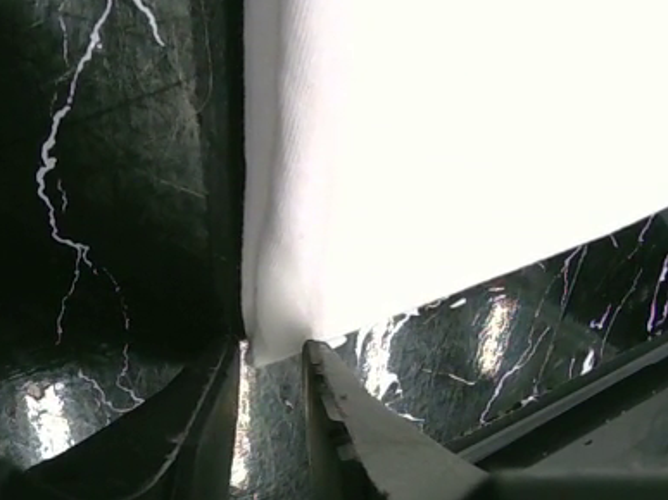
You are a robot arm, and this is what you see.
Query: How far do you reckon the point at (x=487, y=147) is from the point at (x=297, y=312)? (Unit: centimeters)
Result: 6.0 centimeters.
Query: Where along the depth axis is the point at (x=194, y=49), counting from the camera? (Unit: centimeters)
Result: 11.2 centimeters.
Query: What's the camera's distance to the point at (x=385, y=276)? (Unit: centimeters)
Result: 15.8 centimeters.
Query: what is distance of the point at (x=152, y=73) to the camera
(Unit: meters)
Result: 0.110 meters.
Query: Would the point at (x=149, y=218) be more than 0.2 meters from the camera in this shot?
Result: No.
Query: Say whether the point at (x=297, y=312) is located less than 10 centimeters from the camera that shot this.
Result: No.
